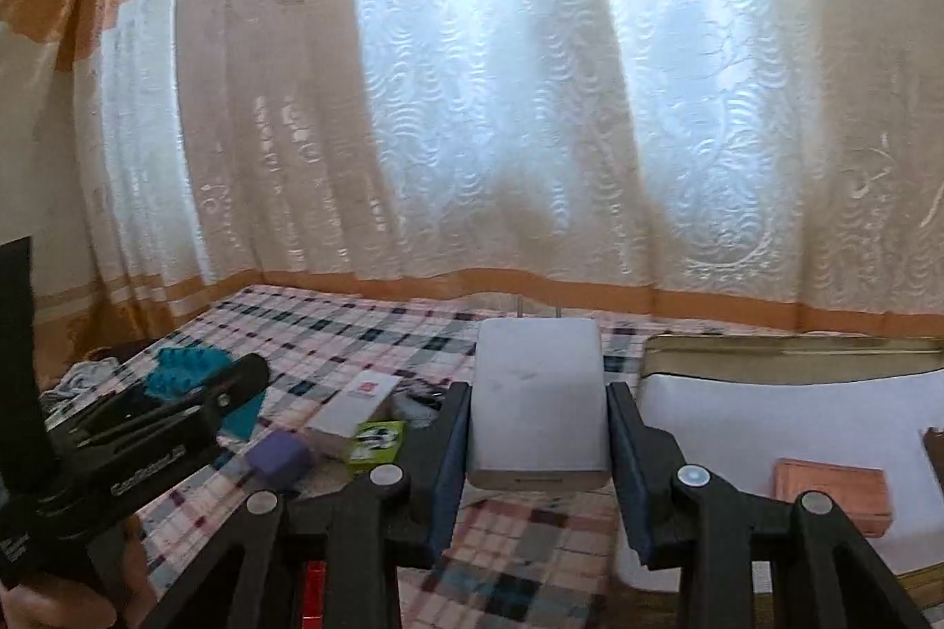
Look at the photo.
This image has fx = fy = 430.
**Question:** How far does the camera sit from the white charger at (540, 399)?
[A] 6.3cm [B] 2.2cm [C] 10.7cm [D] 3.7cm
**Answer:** C

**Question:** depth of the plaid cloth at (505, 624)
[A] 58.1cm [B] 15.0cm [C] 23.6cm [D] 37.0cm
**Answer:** B

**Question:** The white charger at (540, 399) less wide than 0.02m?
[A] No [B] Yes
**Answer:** A

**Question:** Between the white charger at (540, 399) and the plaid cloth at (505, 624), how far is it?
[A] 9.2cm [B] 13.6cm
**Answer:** B

